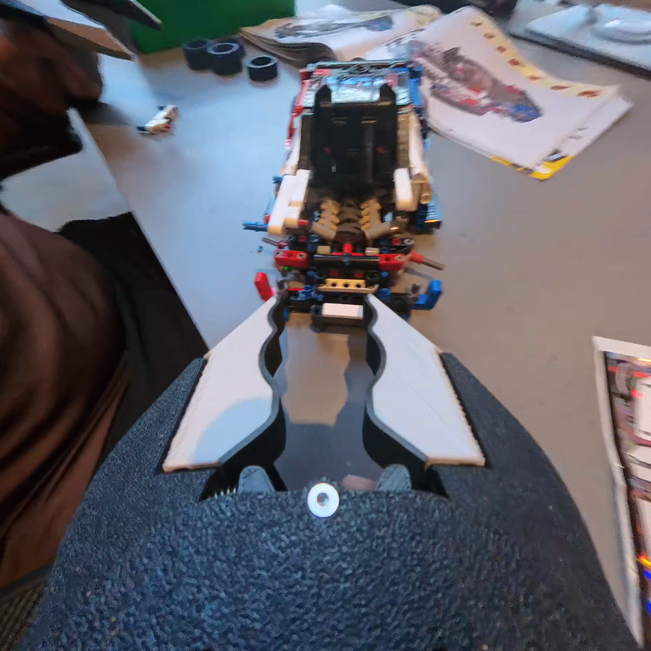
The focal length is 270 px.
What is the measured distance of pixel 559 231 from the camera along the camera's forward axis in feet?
0.71

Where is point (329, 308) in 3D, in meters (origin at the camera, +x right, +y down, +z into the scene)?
(0.002, -0.010, 0.159)

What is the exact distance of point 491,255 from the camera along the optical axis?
20.8 centimetres

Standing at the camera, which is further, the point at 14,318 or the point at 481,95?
the point at 481,95

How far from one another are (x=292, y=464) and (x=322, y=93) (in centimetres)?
20.2

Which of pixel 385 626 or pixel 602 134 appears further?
pixel 602 134

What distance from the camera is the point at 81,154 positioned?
1598mm

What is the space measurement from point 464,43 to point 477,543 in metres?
0.49

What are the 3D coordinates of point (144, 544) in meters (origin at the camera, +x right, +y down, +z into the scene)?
(-0.030, 0.037, 0.046)

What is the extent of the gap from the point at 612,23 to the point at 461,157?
403 mm

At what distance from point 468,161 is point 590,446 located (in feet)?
0.84

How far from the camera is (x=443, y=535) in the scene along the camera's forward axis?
4.7 centimetres

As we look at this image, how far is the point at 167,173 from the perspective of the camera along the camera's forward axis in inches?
10.94

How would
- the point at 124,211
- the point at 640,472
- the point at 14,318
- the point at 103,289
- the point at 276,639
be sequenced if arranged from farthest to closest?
the point at 124,211
the point at 103,289
the point at 14,318
the point at 640,472
the point at 276,639

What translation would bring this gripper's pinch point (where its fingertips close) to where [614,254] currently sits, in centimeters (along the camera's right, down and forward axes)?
(21.6, -3.9, 5.1)

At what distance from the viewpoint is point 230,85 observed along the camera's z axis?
369 mm

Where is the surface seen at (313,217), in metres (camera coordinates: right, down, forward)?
(-0.008, -0.070, 0.177)

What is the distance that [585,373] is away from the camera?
0.528 feet

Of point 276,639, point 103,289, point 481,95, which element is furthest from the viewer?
point 481,95

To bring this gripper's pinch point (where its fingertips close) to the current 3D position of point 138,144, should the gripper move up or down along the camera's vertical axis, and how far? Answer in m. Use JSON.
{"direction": "up", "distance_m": 0.189}

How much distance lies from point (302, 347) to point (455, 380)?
0.11 meters

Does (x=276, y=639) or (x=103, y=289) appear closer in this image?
(x=276, y=639)

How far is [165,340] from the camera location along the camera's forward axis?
27.9 cm

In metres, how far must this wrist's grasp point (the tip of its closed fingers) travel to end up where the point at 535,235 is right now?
0.19

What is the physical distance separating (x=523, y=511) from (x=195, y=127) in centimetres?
42.4

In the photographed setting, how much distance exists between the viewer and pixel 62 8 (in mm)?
246

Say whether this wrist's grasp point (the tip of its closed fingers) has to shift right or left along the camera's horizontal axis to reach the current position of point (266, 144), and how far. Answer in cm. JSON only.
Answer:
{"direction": "left", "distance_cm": 6.3}
